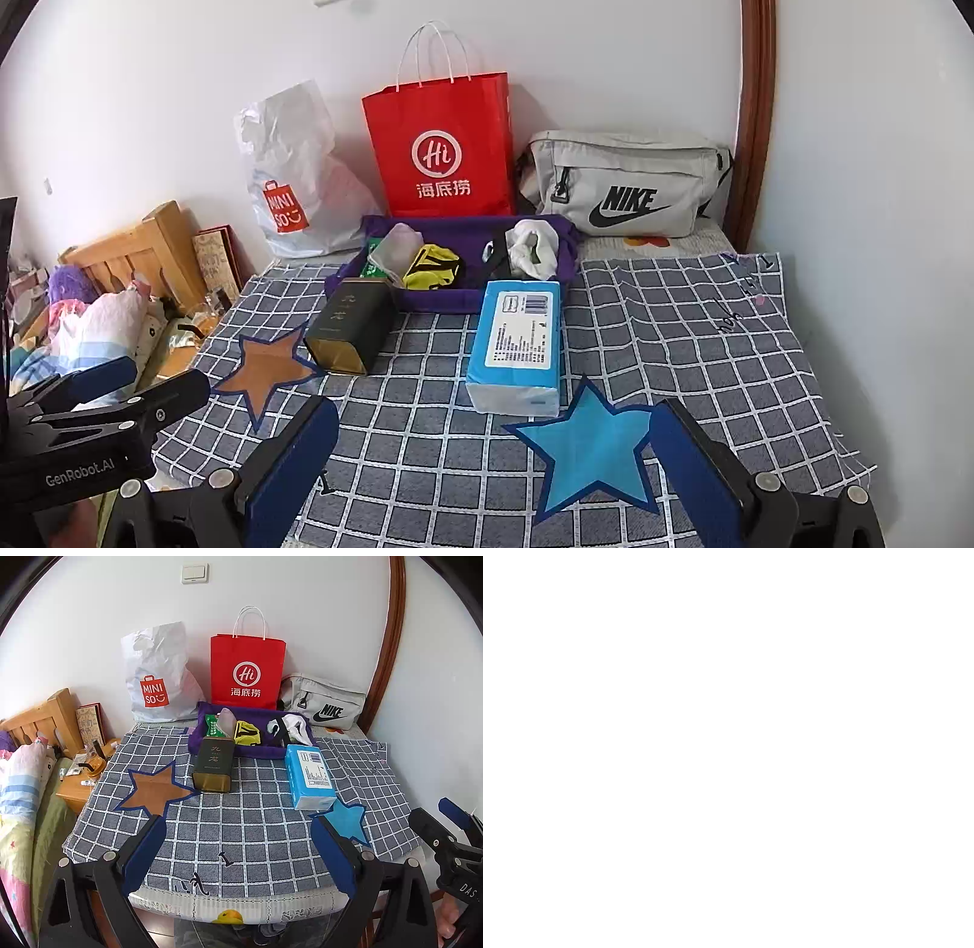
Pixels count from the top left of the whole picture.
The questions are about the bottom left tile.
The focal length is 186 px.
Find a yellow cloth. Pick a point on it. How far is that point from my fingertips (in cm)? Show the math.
Where the fingertips would meet: at (238, 813), depth: about 13.1 cm
Yellow cloth: at (246, 736), depth: about 48.9 cm
Ahead = object depth - fingertip depth = 48.9 - 13.1 = 35.8 cm
Right of the fingertips: about 2.1 cm
Down from the fingertips: about -11.4 cm
Total distance = sqrt(ahead^2 + right^2 + down^2) = sqrt(35.8^2 + 2.1^2 + (-11.4)^2) = 37.6 cm
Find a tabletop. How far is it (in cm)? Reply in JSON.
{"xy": [242, 842], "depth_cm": 32.2}
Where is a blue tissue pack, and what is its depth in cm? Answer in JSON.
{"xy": [311, 780], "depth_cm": 36.7}
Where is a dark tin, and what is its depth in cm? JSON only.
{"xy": [214, 764], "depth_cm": 37.5}
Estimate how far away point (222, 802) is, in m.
0.384
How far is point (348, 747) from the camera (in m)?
0.567
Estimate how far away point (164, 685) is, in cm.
45.4
